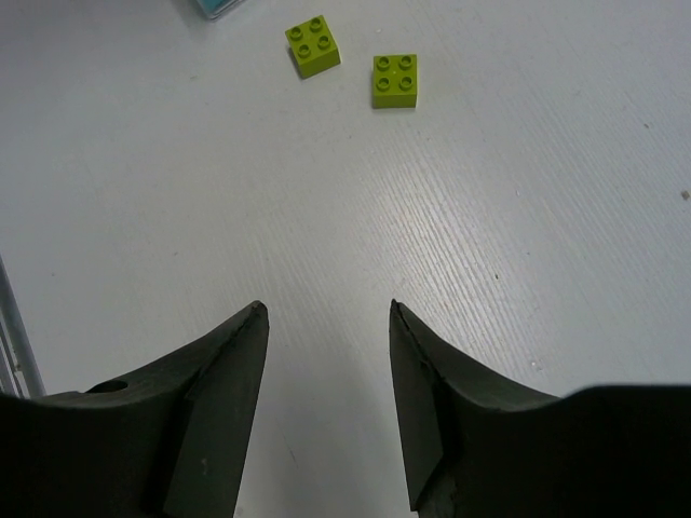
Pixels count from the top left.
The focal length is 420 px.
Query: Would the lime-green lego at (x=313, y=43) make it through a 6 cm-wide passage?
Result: Yes
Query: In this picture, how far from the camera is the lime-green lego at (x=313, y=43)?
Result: ~31.4 cm
